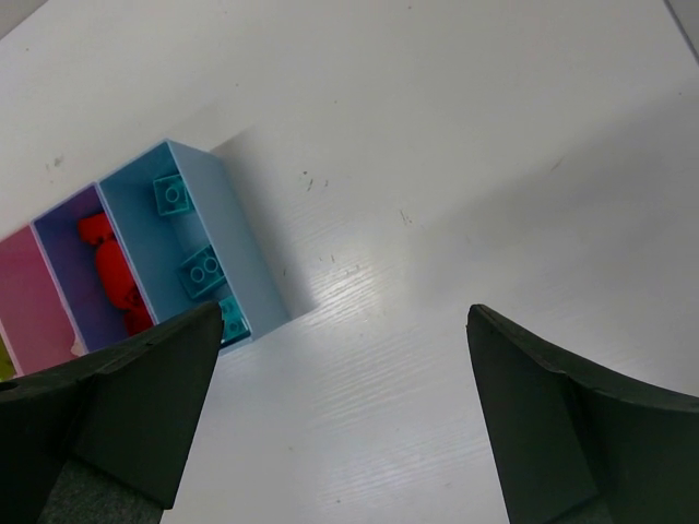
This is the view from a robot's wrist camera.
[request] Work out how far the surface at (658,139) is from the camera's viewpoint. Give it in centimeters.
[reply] 30.7
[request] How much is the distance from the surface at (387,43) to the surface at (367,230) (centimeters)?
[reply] 15.5
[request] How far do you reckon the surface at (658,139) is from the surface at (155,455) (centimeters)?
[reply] 36.2
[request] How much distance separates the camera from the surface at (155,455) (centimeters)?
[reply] 10.4
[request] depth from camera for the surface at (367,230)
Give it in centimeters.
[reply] 36.1
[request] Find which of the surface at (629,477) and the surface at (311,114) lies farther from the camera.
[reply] surface at (311,114)
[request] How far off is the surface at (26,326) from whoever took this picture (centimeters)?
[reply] 38.6
